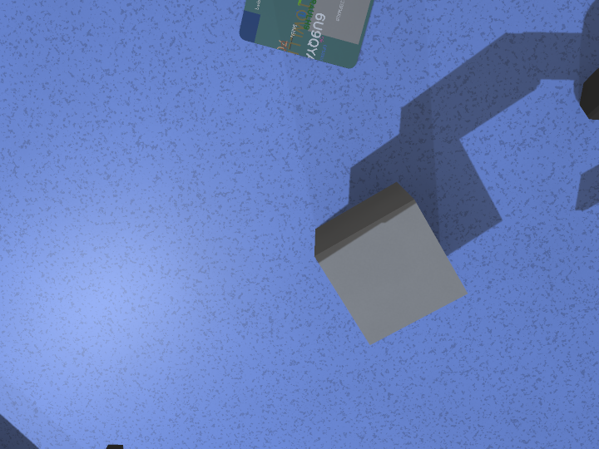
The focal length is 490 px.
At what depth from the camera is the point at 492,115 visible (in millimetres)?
224

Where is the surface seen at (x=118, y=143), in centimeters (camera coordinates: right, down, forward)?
(-8.6, -3.8, 23.4)

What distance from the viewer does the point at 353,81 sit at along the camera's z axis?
8.79 inches

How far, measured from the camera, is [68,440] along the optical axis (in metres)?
0.27

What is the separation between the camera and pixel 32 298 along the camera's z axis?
255 millimetres

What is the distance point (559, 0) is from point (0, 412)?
34.6 cm

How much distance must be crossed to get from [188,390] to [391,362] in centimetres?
10.9

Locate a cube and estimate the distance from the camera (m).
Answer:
[386, 263], 0.196 m

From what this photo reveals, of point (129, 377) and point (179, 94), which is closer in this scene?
point (179, 94)

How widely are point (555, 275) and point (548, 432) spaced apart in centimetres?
8.8

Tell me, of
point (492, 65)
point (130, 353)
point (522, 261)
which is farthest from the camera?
point (130, 353)

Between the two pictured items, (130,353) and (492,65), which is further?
(130,353)

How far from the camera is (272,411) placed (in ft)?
0.87

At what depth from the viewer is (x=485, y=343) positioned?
9.87 inches

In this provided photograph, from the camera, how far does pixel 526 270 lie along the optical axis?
24.1 cm

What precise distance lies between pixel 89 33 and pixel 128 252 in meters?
0.10

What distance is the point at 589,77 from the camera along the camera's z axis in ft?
0.70

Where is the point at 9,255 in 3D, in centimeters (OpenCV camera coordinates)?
(-14.7, 1.6, 25.0)
